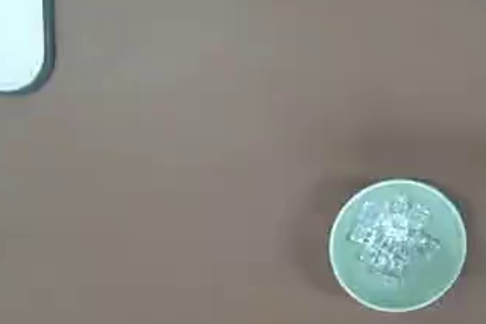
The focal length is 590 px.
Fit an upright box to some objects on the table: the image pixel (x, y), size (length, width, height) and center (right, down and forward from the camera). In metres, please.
1. light green bowl: [423, 285]; [0.118, 0.116, 0.054]; [0.140, 0.073, 0.523] m

